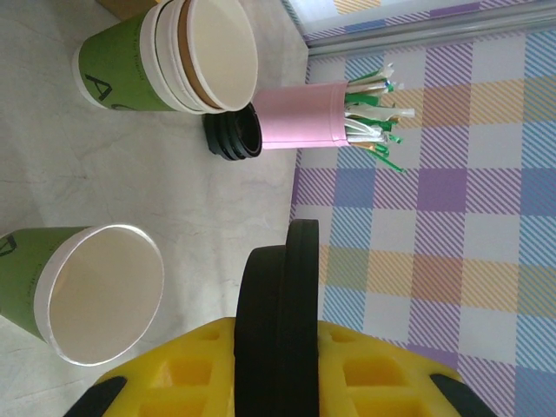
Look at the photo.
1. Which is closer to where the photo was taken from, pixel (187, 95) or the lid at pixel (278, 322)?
lid at pixel (278, 322)
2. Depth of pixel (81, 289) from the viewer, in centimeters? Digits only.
25.5
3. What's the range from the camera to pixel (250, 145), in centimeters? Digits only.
49.0
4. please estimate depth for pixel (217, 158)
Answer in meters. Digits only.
0.492
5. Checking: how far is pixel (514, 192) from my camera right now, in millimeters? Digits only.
629
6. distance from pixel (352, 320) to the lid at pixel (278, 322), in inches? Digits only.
27.2
